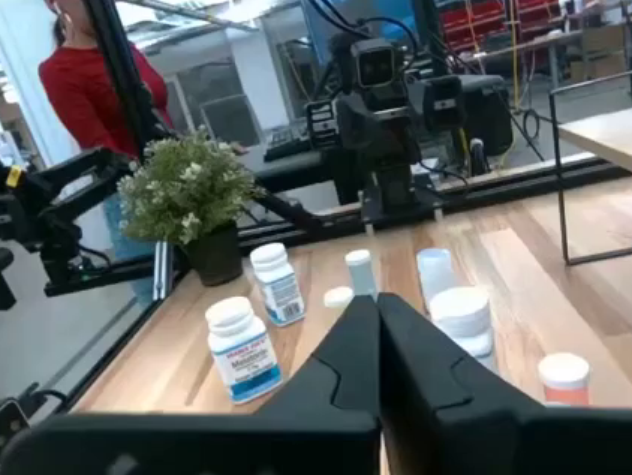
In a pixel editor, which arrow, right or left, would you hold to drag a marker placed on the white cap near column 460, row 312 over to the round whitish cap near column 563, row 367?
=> right
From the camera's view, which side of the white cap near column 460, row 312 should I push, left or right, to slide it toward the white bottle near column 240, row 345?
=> right
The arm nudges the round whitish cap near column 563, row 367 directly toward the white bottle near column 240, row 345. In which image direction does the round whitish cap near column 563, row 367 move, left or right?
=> left
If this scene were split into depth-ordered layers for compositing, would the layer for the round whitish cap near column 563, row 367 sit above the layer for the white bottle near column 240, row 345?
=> yes
